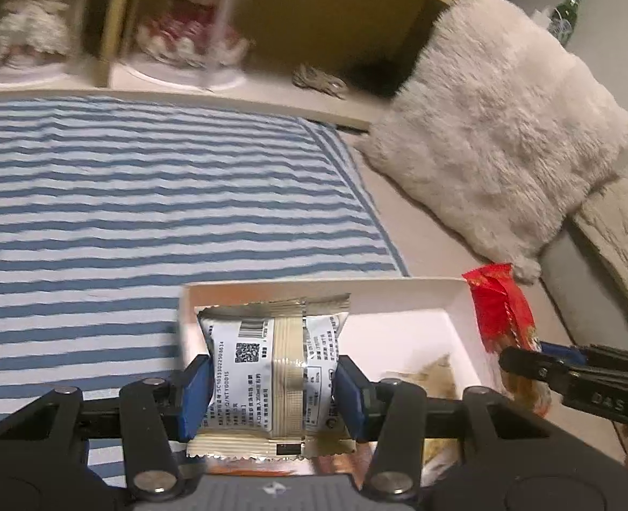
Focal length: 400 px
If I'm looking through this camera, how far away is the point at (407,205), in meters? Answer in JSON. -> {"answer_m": 0.581}
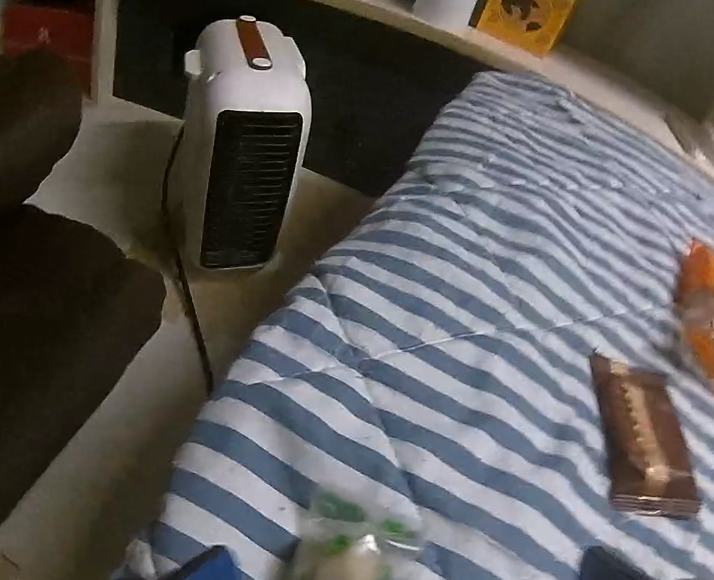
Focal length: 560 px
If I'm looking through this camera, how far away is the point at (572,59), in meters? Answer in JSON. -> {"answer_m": 0.644}
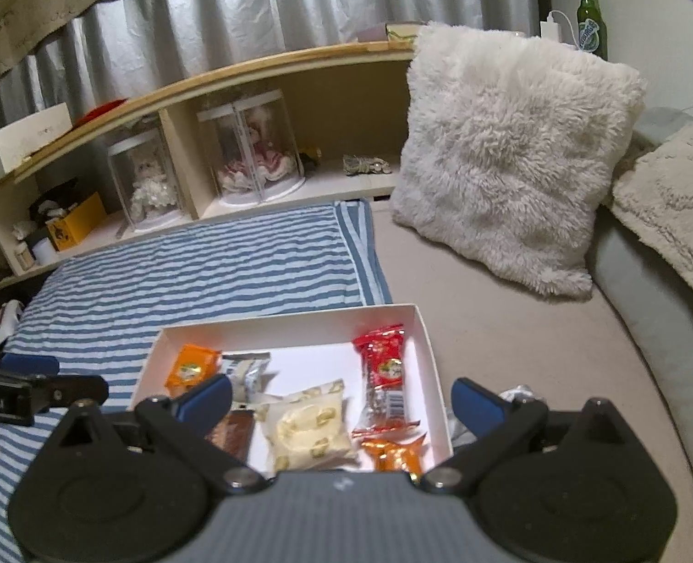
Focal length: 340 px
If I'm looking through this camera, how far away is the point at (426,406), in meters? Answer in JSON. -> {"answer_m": 0.310}
